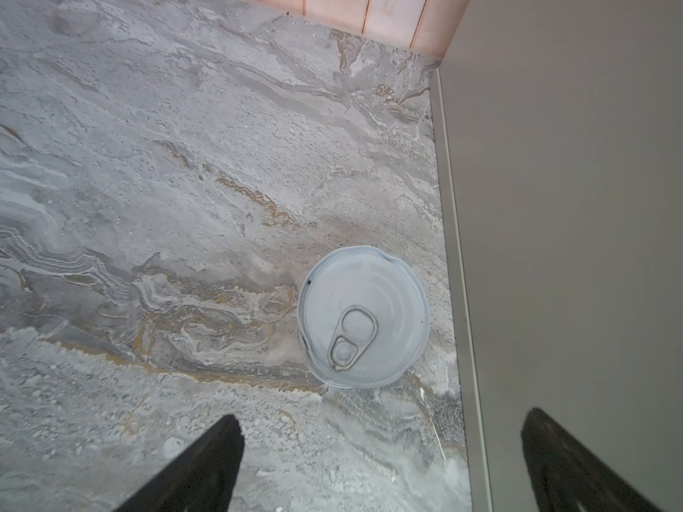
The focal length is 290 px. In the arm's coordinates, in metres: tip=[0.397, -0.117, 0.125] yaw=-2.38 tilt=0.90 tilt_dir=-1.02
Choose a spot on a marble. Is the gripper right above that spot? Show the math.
Marble: at (206, 141)
Going straight down, the gripper lands at: (335, 414)
Gap right in the picture ≈ -0.117 m
Gap up in the picture ≈ 0.189 m
Picture right, in the arm's axes = (cos(yaw), sin(yaw)) = (cos(-2.38), sin(-2.38)) = (-0.724, -0.690)
Picture up, in the arm's axes = (-sin(yaw), cos(yaw)) = (0.690, -0.724)
Move = gap right * picture right + gap up * picture up = -0.117 * (-0.724, -0.690) + 0.189 * (0.690, -0.724) = (0.215, -0.056) m
New position = tip + move = (0.397, -0.117) + (0.215, -0.056) = (0.612, -0.173) m
Distance to move = sqrt(0.215^2 + (-0.056)^2) = 0.222 m
Lined up (within 0.02 m)? 0.222 >= 0.02, so no
